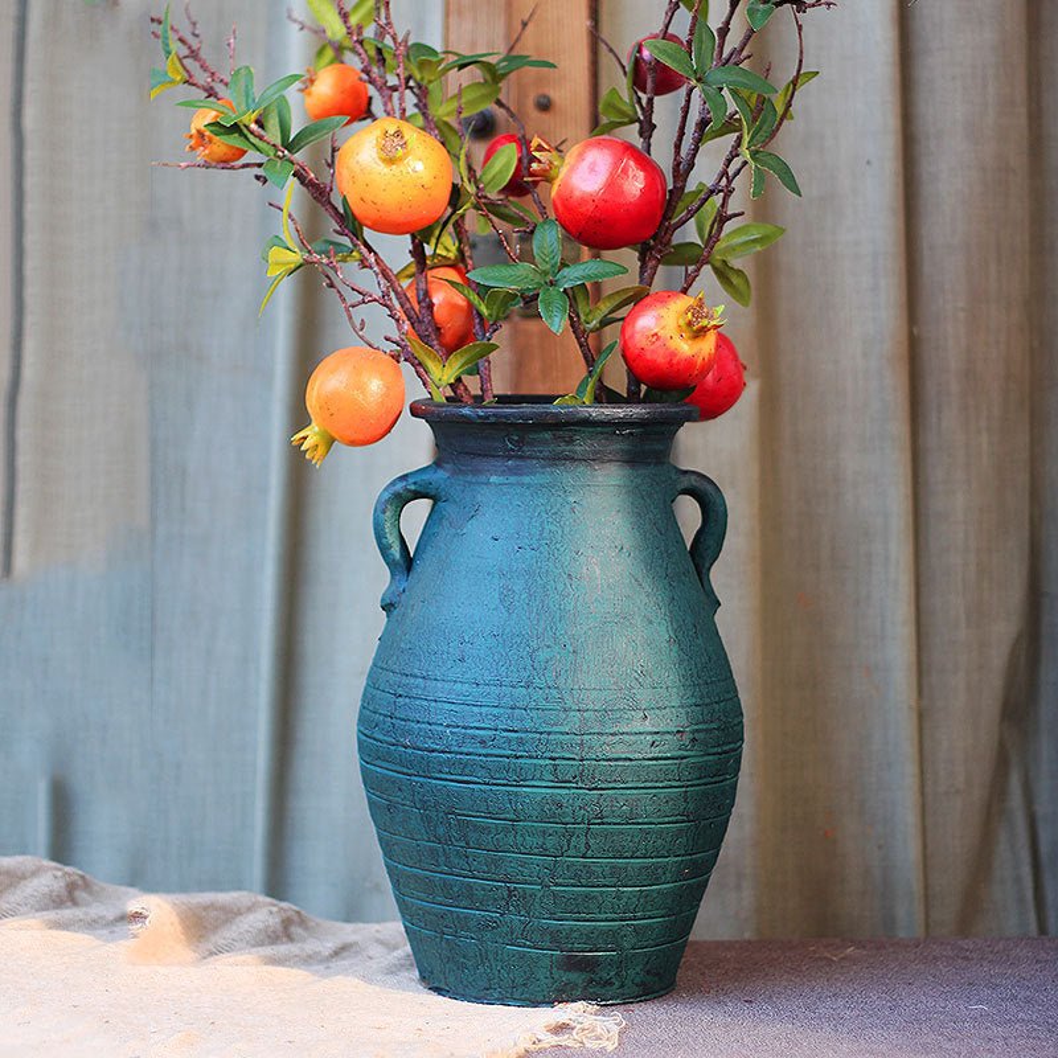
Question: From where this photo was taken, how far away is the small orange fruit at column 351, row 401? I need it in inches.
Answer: 47.4

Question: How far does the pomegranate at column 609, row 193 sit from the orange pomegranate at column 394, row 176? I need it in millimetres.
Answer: 108

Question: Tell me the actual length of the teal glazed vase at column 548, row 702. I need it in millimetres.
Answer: 299

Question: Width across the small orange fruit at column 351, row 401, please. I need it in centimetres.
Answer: 4.9

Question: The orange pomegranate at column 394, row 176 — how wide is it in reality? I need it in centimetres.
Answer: 5.6

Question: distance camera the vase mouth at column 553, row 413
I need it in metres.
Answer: 1.185

